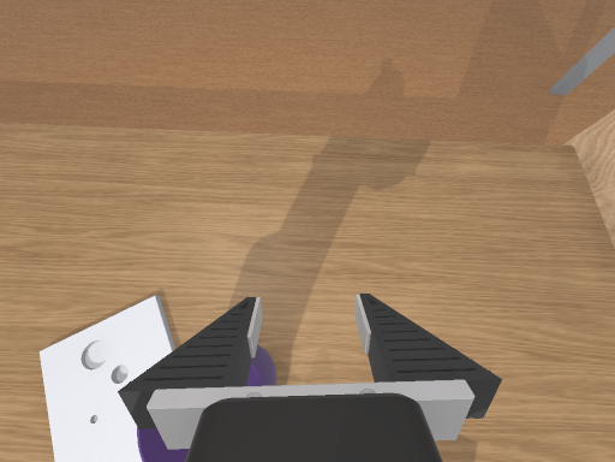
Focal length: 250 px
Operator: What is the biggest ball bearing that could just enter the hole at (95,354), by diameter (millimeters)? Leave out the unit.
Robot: 26
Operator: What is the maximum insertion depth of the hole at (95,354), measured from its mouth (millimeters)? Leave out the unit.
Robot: 5
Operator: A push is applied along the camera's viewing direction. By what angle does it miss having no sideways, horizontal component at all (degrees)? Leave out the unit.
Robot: 20
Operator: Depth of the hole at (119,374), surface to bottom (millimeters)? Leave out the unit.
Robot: 7
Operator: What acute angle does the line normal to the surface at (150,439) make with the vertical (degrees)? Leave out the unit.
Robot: 90
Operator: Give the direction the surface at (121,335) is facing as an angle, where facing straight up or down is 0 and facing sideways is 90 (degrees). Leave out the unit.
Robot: 0
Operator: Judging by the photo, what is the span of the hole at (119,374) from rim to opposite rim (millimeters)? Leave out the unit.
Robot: 16
